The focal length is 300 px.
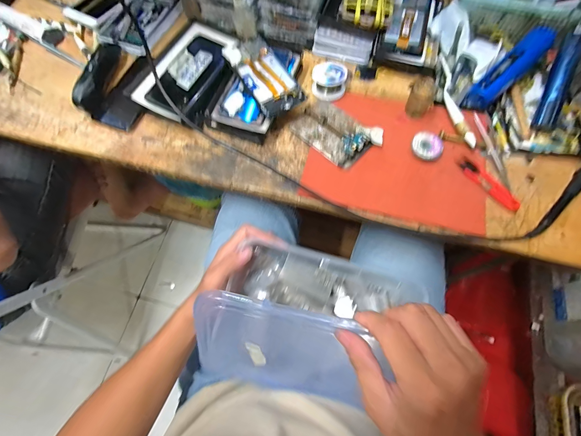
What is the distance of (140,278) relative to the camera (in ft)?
3.456

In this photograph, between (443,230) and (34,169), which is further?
(34,169)

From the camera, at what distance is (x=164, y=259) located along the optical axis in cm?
109.4

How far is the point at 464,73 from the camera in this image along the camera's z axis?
48.4cm

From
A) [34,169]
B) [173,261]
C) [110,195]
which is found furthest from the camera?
[173,261]

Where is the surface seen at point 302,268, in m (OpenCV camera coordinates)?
(0.017, 0.072, 0.421)

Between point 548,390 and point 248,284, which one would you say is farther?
point 548,390

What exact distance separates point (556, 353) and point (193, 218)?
0.951m

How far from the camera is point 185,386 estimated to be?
17.48 inches

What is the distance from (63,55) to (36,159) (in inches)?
7.69

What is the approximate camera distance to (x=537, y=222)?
0.396 m

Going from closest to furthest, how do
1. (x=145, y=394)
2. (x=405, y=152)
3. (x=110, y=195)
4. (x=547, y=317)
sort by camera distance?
1. (x=145, y=394)
2. (x=405, y=152)
3. (x=547, y=317)
4. (x=110, y=195)

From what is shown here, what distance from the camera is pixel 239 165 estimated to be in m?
0.442

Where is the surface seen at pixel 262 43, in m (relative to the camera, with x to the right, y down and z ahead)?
(-0.045, -0.281, 0.479)

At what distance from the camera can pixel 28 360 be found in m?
0.943

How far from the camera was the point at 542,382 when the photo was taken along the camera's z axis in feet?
1.562

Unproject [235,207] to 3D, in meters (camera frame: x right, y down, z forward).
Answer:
(-0.091, -0.018, 0.492)

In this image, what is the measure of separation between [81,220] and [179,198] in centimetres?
32.0

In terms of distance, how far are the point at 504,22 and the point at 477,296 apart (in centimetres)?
67.3

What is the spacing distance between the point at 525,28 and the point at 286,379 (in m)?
0.645

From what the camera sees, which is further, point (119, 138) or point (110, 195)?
point (110, 195)

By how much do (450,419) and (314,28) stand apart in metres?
0.533

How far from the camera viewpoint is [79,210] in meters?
0.705
